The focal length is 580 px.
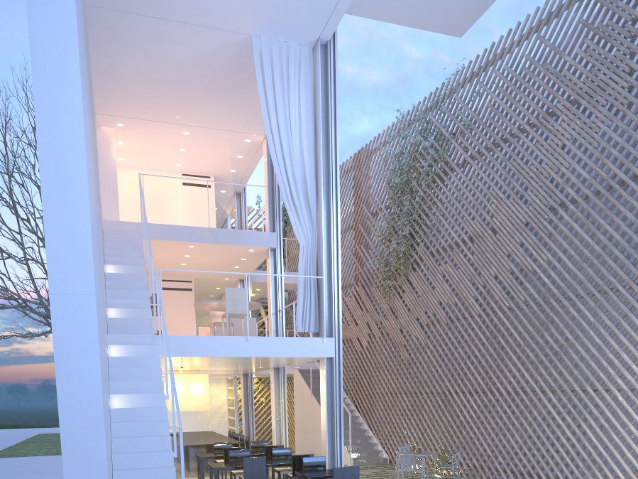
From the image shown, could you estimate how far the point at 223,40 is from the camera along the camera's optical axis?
562cm

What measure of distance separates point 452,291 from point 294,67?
2.57 metres

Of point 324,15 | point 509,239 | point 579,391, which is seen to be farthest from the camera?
point 509,239

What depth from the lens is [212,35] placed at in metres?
5.55

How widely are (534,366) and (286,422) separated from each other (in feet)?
9.94

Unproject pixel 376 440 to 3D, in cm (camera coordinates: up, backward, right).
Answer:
(-251, -741, 76)

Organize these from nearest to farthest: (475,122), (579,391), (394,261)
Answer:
(579,391) < (475,122) < (394,261)

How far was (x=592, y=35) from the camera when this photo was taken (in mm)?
5411

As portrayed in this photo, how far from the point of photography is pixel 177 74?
610 cm

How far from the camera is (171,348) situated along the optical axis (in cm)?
462

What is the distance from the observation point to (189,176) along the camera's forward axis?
8317mm

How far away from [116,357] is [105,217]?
286 cm

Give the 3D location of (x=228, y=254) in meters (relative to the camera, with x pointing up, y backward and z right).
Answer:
(-0.18, -7.31, -1.06)

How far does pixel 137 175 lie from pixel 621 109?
550cm

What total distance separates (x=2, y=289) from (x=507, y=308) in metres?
11.5

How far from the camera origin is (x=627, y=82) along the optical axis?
4947 mm

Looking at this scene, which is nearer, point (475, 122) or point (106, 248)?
point (106, 248)

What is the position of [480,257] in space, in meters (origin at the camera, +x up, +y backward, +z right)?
(-0.17, -6.11, 1.59)

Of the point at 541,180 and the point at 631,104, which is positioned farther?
the point at 541,180

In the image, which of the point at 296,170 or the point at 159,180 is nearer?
the point at 296,170

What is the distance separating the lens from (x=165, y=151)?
25.2ft

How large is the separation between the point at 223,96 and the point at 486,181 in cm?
265

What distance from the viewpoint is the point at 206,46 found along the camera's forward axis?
5.70 meters
